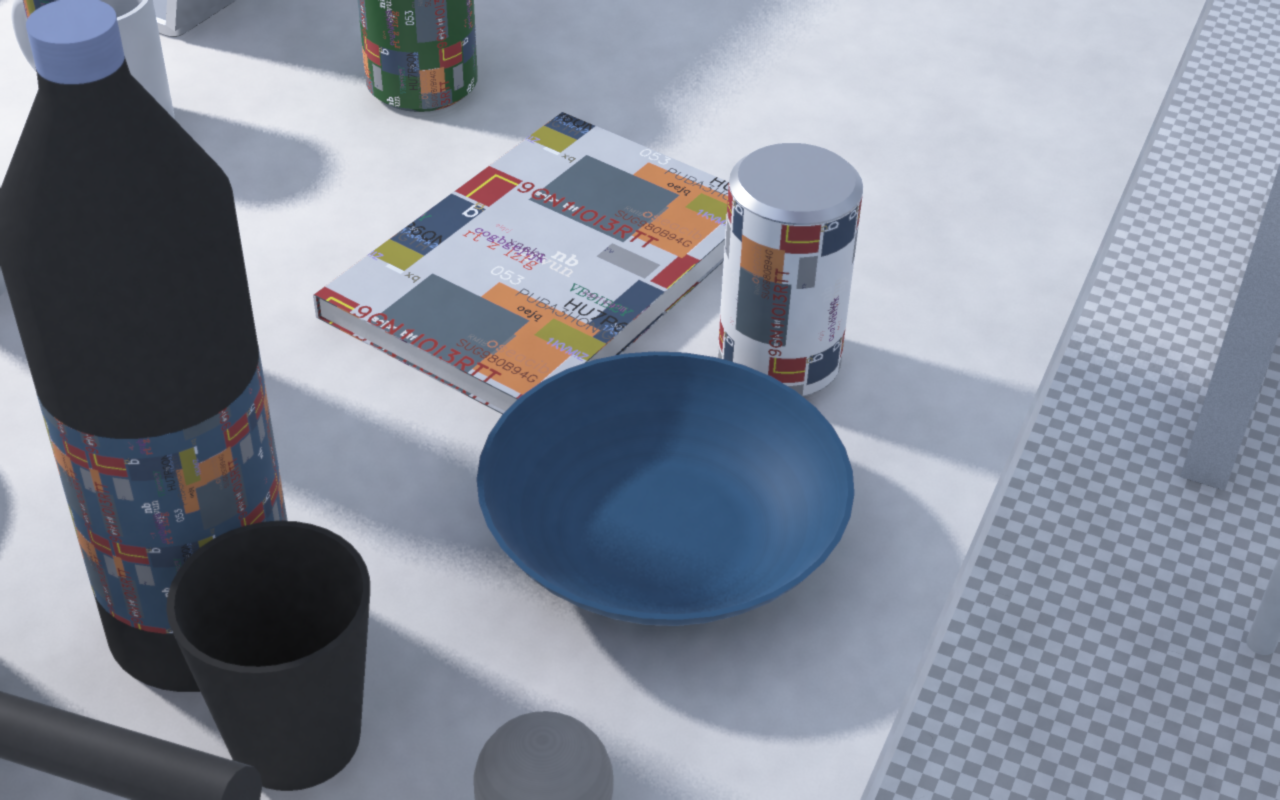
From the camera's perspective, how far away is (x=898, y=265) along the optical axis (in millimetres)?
1020

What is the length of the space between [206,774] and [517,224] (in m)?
0.491

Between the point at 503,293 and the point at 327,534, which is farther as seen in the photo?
the point at 503,293

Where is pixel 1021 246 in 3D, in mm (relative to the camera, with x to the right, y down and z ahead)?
(222, -89, 1035)

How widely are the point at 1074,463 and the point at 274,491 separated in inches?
51.87

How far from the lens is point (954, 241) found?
3.405 ft

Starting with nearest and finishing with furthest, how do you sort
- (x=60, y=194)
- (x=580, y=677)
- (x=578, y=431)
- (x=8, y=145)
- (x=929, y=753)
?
(x=60, y=194), (x=580, y=677), (x=578, y=431), (x=8, y=145), (x=929, y=753)

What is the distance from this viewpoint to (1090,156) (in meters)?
1.104

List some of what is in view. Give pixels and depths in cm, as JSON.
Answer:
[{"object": "can", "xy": [789, 263], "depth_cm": 86.8}, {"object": "bottle", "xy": [133, 330], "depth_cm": 64.6}]

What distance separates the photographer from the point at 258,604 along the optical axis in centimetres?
75.3

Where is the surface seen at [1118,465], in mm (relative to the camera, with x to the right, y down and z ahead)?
(515, 70, 1914)

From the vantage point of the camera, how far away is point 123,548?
0.724 metres

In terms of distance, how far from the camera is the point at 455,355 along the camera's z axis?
0.929 metres

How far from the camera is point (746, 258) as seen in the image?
0.878m

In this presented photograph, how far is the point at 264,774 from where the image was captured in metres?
0.739

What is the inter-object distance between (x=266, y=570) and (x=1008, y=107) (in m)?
0.617

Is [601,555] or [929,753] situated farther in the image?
[929,753]

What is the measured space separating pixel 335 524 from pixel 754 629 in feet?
0.688
